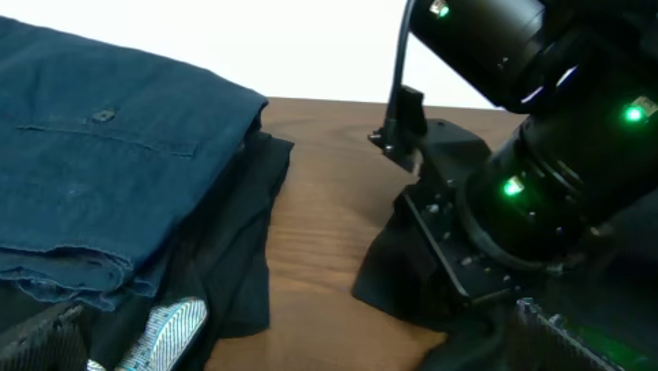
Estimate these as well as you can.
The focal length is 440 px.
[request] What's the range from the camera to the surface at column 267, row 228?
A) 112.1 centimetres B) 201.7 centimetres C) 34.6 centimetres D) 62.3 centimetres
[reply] C
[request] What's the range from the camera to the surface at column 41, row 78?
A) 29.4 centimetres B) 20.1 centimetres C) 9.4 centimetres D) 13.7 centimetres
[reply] A
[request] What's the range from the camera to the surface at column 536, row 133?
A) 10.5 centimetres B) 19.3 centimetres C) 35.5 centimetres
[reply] B
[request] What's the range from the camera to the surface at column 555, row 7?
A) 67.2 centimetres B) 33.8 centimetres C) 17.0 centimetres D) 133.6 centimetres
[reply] C
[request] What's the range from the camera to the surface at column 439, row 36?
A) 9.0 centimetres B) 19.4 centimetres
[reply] B
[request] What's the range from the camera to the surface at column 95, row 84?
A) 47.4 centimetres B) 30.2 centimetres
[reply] B
